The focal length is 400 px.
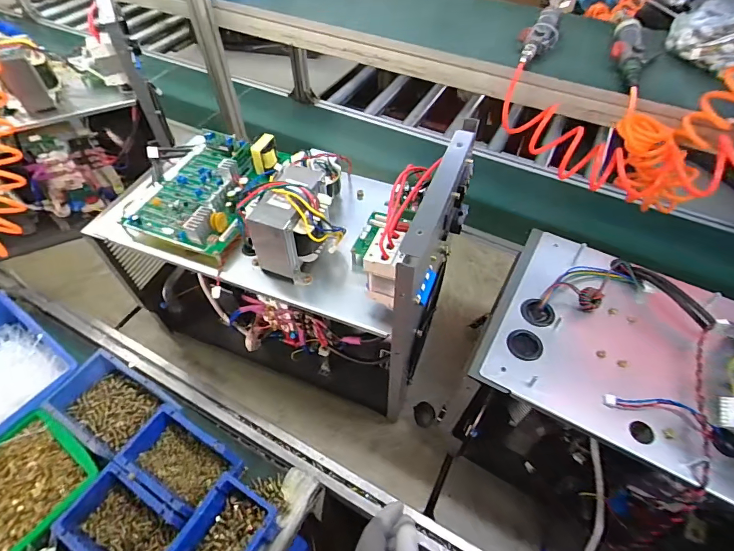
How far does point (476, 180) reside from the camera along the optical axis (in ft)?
5.583

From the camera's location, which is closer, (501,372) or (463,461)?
(501,372)

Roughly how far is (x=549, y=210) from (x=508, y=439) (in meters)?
0.921

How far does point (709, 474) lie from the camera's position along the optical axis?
395 millimetres

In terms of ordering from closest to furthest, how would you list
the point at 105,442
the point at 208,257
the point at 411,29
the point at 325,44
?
the point at 208,257
the point at 105,442
the point at 325,44
the point at 411,29

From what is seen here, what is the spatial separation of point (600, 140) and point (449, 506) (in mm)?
660

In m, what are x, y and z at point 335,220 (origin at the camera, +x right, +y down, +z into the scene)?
(-0.054, -0.092, 0.684)

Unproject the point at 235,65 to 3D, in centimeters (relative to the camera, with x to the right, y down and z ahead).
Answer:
(-57.2, -91.5, 176.1)

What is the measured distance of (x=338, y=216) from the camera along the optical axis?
26.77 inches

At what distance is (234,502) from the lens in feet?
1.974

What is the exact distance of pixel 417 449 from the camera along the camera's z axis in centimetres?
70.7

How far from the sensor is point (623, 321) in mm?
503

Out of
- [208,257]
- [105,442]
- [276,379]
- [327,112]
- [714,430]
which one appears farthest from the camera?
[327,112]

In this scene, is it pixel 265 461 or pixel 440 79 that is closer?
pixel 265 461

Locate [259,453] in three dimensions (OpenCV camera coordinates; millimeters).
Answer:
(-180, 296, 673)

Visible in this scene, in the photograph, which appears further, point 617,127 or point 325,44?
point 325,44

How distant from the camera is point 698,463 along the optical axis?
1.323 ft

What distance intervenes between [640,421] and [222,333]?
2.305 feet

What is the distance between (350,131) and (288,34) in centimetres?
46.2

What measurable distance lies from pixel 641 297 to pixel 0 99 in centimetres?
113.0

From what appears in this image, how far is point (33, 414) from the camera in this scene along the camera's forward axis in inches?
25.45

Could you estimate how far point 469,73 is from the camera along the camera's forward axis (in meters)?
0.776

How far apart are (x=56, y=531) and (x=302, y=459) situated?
1.130 ft
